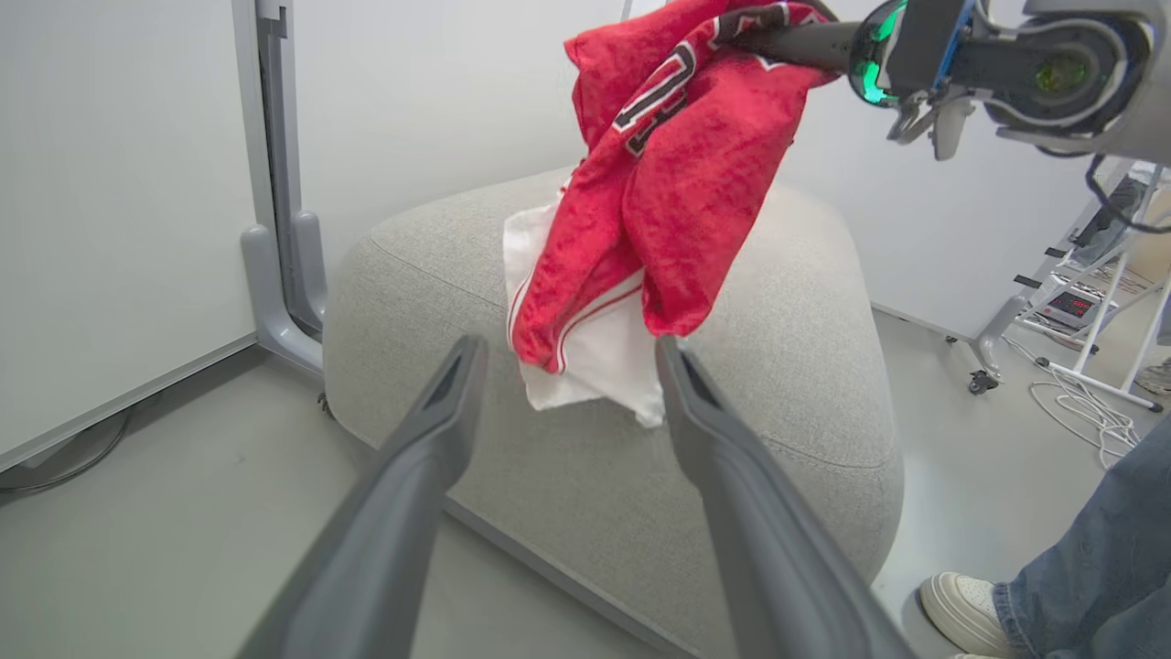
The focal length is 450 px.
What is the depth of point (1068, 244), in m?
1.104
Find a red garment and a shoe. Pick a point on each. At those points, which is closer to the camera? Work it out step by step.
Red garment: pixel (672, 177), depth ≈ 22.6 cm
Shoe: pixel (953, 593), depth ≈ 55.4 cm
Depths: 22.6 < 55.4
Answer: red garment
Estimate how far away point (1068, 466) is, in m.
0.993
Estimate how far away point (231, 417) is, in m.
0.608
